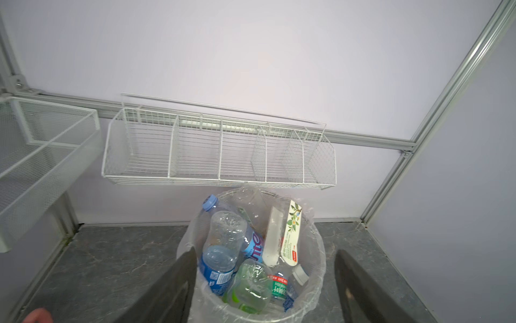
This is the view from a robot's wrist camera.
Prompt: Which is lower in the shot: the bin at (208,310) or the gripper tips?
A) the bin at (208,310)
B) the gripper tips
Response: A) the bin at (208,310)

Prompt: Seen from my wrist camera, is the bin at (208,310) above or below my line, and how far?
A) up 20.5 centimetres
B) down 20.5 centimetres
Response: B) down 20.5 centimetres

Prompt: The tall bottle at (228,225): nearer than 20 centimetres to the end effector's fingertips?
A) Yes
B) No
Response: B) No

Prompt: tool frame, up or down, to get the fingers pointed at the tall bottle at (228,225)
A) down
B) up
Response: A) down

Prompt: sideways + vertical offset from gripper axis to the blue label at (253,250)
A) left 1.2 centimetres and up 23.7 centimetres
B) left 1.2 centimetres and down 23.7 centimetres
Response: B) left 1.2 centimetres and down 23.7 centimetres

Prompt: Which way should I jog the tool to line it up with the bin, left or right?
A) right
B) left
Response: B) left

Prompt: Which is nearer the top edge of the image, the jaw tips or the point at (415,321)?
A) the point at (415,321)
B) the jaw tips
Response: B) the jaw tips

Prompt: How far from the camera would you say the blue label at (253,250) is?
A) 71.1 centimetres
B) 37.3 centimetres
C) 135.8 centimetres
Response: B) 37.3 centimetres

